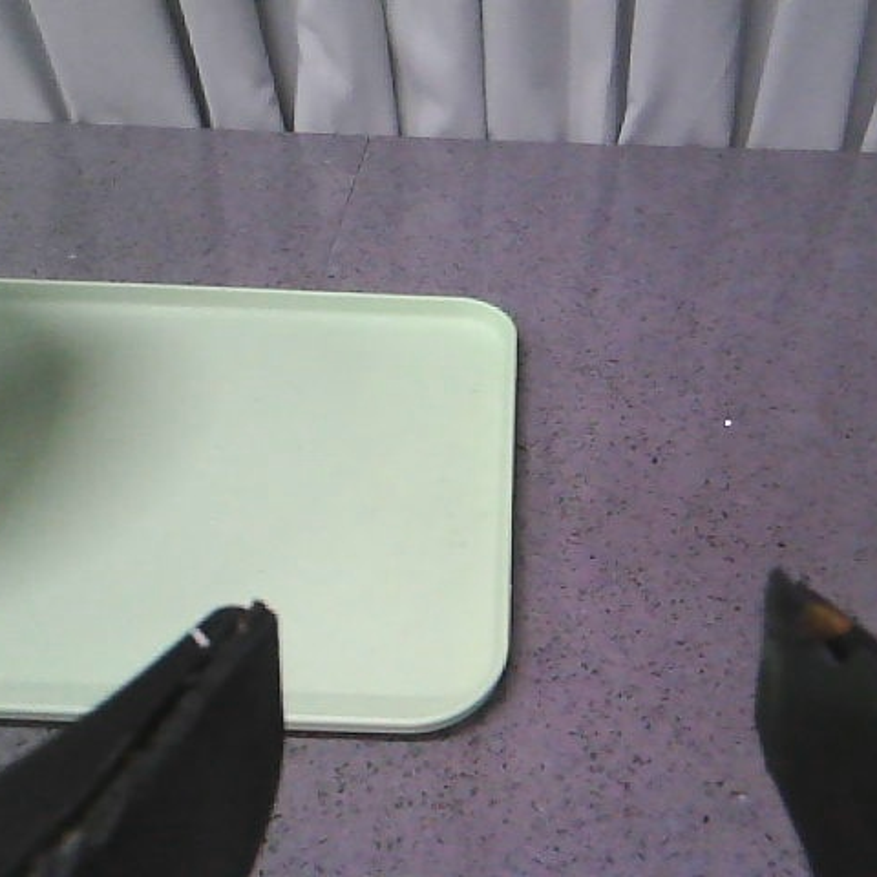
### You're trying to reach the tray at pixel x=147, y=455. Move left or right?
Going by the photo, left.

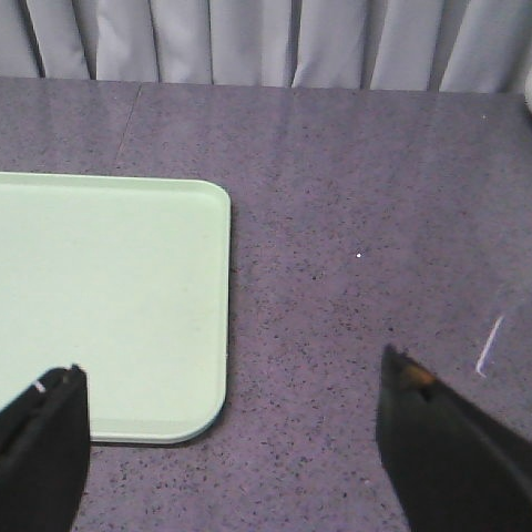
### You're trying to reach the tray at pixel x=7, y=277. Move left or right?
Going by the photo, left.

